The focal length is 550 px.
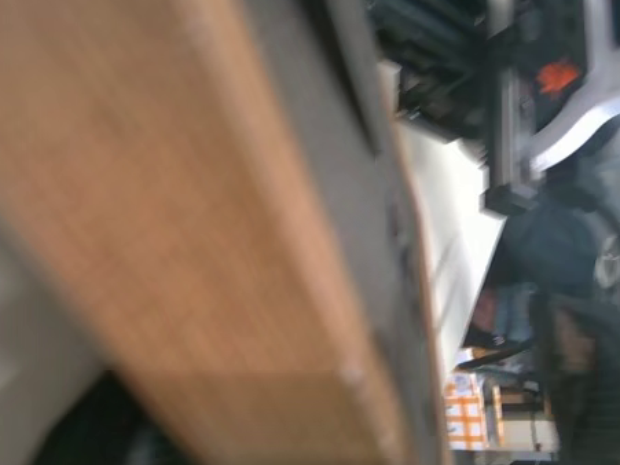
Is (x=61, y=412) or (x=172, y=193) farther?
(x=61, y=412)

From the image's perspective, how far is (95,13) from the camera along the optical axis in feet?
0.160

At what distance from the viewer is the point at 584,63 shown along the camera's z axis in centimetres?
15.1

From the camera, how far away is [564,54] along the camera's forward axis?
0.485 feet

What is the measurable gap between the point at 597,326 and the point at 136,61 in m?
0.070

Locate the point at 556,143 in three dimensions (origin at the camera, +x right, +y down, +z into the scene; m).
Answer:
(0.075, -0.027, 0.163)

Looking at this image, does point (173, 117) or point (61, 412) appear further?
point (61, 412)

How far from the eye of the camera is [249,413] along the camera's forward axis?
0.057m

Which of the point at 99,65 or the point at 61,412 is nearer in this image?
the point at 99,65

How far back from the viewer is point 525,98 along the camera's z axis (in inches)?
5.99

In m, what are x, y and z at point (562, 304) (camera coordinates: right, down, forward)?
(0.042, 0.012, 0.088)

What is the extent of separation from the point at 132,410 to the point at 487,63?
135 mm

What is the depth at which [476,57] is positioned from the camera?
0.158 metres

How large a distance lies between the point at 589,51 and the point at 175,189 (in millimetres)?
141

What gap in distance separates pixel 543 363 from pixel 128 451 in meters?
0.066

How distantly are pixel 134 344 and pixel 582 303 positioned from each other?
0.069 meters

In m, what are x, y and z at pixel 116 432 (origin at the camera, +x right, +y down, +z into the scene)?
(-0.022, 0.023, 0.062)

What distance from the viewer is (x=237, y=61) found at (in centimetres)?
5.1

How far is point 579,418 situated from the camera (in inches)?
3.01

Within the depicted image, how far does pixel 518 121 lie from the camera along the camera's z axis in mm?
147
